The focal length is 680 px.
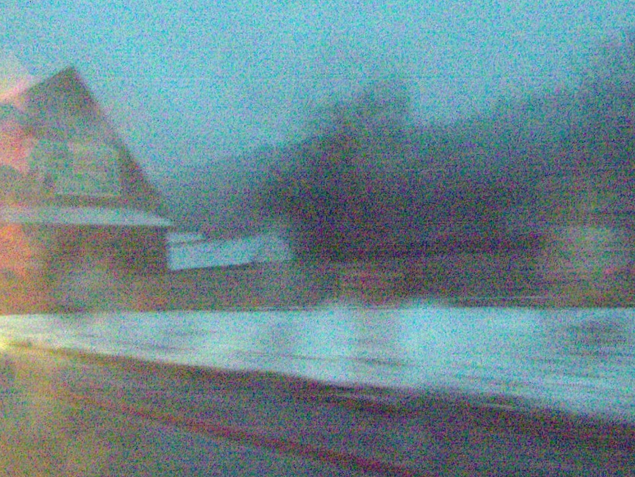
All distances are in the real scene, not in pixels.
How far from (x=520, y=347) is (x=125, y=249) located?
28.9 m

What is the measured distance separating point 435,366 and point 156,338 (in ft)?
20.6

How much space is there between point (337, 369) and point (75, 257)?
28.6 meters

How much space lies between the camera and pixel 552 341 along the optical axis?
9.06m

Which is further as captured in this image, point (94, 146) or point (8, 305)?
point (94, 146)

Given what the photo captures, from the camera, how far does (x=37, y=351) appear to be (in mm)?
11890

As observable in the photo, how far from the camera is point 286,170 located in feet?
94.5

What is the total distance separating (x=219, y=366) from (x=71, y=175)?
28.1 metres

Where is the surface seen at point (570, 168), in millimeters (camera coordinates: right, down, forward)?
(2965, -793, 7996)

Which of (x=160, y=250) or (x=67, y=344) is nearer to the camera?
(x=67, y=344)

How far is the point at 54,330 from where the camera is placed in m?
14.3

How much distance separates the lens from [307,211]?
29004mm

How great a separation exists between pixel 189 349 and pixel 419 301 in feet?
29.1

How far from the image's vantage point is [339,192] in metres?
29.3

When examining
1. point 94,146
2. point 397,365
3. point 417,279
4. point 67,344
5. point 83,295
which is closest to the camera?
point 397,365

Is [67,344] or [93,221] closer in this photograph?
[67,344]

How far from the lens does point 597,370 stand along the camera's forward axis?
7.04 meters

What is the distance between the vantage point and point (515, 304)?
16.3 meters

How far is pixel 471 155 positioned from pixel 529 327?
32.7ft

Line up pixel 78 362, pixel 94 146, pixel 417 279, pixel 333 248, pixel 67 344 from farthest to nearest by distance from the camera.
pixel 94 146
pixel 333 248
pixel 417 279
pixel 67 344
pixel 78 362

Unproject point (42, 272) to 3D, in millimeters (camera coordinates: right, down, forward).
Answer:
(-12680, 1548, 31371)

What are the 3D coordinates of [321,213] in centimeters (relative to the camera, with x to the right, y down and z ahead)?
(17, -106, 3029)

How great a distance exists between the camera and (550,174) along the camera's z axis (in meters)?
8.05
